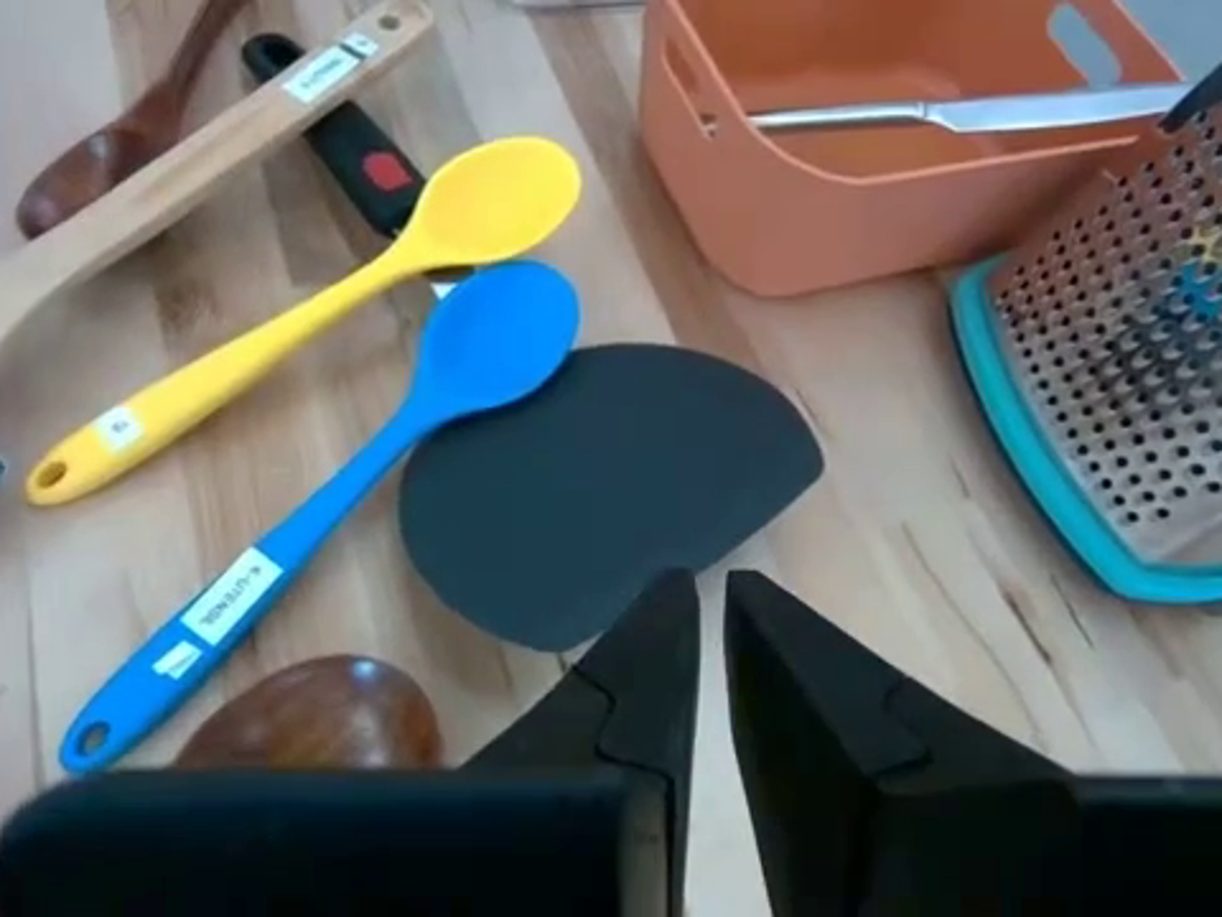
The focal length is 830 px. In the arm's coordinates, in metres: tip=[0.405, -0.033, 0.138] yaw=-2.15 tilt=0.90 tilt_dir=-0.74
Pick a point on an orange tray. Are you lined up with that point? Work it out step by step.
Orange tray: at (889, 141)
Going straight down, the gripper lands at: (569, 782)
Offset right in the picture ≈ 0.127 m
Offset up in the picture ≈ 0.267 m
Picture right, in the arm's axes = (cos(yaw), sin(yaw)) = (cos(-2.15), sin(-2.15)) = (-0.547, -0.837)
Picture up, in the arm's axes = (-sin(yaw), cos(yaw)) = (0.837, -0.547)
Move = offset right * picture right + offset up * picture up = 0.127 * (-0.547, -0.837) + 0.267 * (0.837, -0.547) = (0.154, -0.252) m
Goal = tip + move = (0.405, -0.033) + (0.154, -0.252) = (0.559, -0.285) m
Length of the move = sqrt(0.154^2 + (-0.252)^2) = 0.295 m
Lined up (within 0.02 m)? 0.295 >= 0.02, so no
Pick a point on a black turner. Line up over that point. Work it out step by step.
Black turner: at (596, 492)
Going straight down, the gripper lands at: (569, 782)
Offset right in the picture ≈ 0.000 m
Offset up in the picture ≈ 0.078 m
Picture right, in the arm's axes = (cos(yaw), sin(yaw)) = (cos(-2.15), sin(-2.15)) = (-0.547, -0.837)
Picture up, in the arm's axes = (-sin(yaw), cos(yaw)) = (0.837, -0.547)
Move = offset right * picture right + offset up * picture up = 0.000 * (-0.547, -0.837) + 0.078 * (0.837, -0.547) = (0.065, -0.043) m
Goal = tip + move = (0.405, -0.033) + (0.065, -0.043) = (0.470, -0.076) m
Length of the move = sqrt(0.065^2 + (-0.043)^2) = 0.078 m
Lined up before moving (within 0.02 m)? 0.078 >= 0.02, so no
